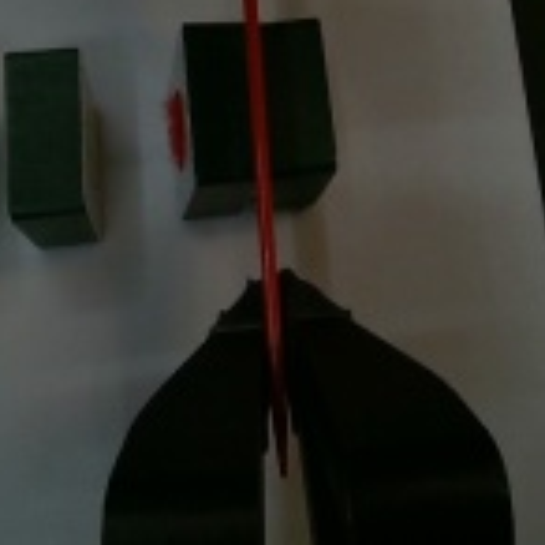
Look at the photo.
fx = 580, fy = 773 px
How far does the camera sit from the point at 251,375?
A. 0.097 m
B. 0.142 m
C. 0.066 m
A. 0.097 m

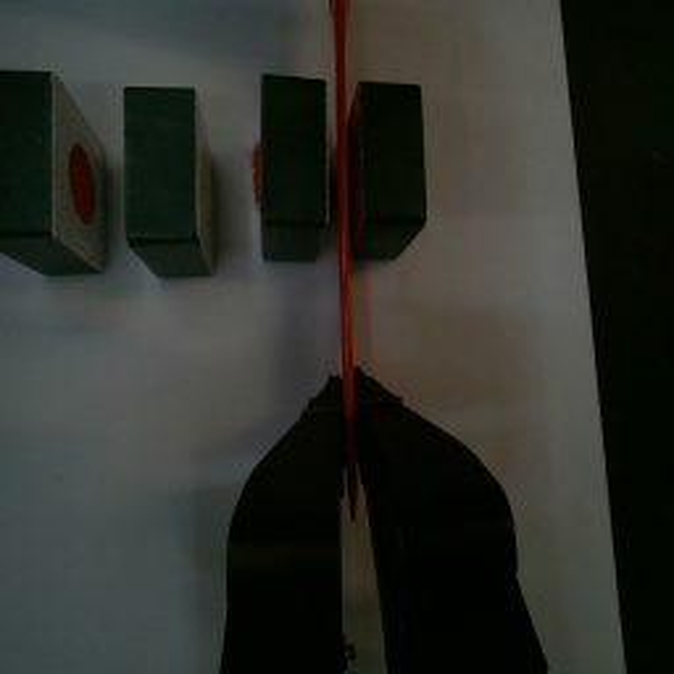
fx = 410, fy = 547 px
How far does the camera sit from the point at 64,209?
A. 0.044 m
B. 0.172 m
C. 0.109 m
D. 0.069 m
C. 0.109 m

